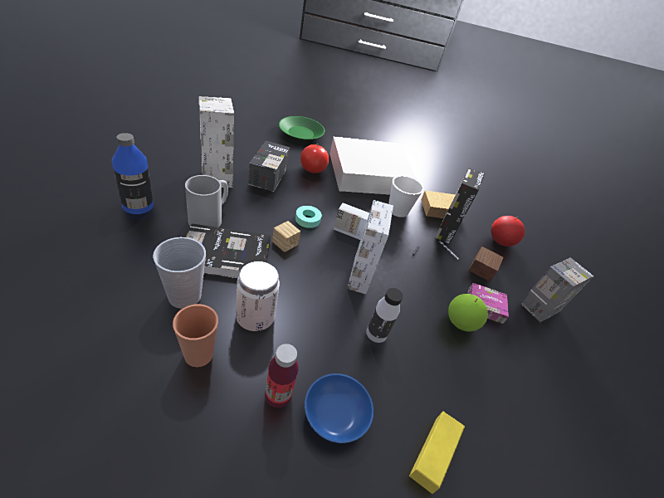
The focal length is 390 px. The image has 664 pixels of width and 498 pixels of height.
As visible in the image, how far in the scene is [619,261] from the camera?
43.47 inches

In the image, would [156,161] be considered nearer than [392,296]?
No

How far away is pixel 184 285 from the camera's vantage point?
2.210ft

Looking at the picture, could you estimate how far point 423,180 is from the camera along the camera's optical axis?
1.22 metres

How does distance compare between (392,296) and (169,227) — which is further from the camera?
(169,227)

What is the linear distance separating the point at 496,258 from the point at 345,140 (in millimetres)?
552

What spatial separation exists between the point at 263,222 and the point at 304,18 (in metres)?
1.43

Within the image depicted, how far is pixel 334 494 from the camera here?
556 mm

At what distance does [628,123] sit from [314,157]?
1.86 m

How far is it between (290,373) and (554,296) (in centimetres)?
59.6

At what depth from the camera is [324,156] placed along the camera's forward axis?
1090 mm

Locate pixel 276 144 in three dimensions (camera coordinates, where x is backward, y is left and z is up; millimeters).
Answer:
(-1074, 151, 285)

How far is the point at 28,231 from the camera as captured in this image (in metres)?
0.79

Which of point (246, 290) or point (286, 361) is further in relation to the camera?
point (246, 290)

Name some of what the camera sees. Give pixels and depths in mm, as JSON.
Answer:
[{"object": "bowl", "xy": [339, 407], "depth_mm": 643}, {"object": "bottle", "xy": [132, 176], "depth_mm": 815}, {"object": "mug", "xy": [205, 204], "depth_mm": 830}]

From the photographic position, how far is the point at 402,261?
935 millimetres

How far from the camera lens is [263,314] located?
0.69 metres

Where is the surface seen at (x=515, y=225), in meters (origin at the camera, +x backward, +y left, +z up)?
(-1.003, -0.470, 0.060)
